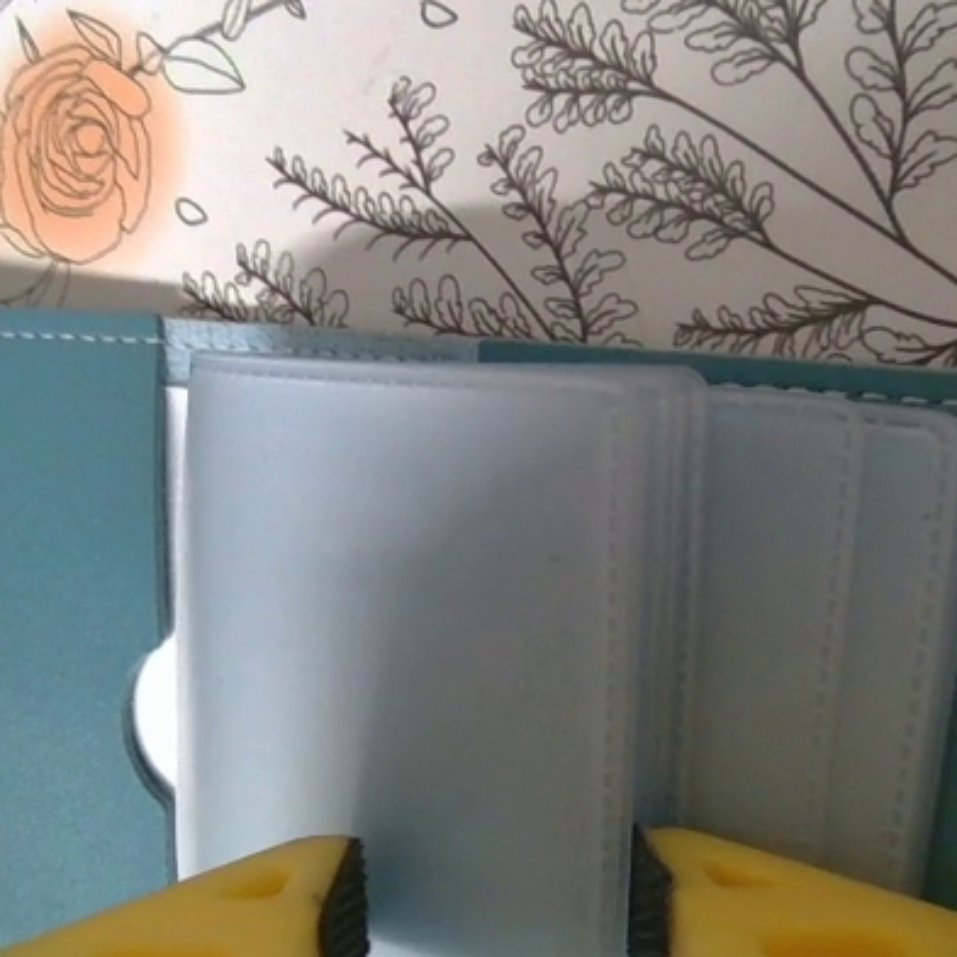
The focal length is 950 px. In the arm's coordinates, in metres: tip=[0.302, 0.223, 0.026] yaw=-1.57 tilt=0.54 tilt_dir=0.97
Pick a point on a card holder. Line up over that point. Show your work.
Card holder: pixel (415, 600)
Spot straight below the gripper: (498, 873)
Offset right in the image ≈ -0.008 m
Offset up in the image ≈ 0.028 m
Image right, in the arm's axes = (cos(yaw), sin(yaw)) = (cos(-1.57), sin(-1.57)) = (0.001, -1.000)
Image up, in the arm's axes = (-sin(yaw), cos(yaw)) = (1.000, 0.001)
Move = offset right * image right + offset up * image up = -0.008 * (0.001, -1.000) + 0.028 * (1.000, 0.001) = (0.028, 0.008) m
Goal = tip + move = (0.302, 0.223) + (0.028, 0.008) = (0.330, 0.231) m
Distance to move = sqrt(0.028^2 + 0.008^2) = 0.029 m
Lined up before the move (within 0.02 m)? 0.029 >= 0.02, so no
